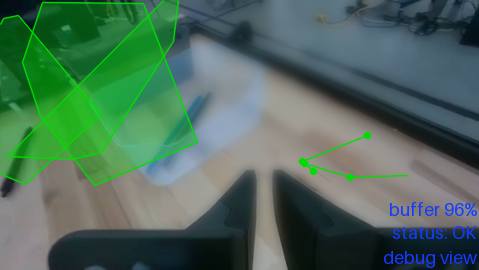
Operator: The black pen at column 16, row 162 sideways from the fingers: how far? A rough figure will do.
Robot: 334 mm left.
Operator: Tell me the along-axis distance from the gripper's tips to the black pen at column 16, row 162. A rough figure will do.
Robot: 214 mm.
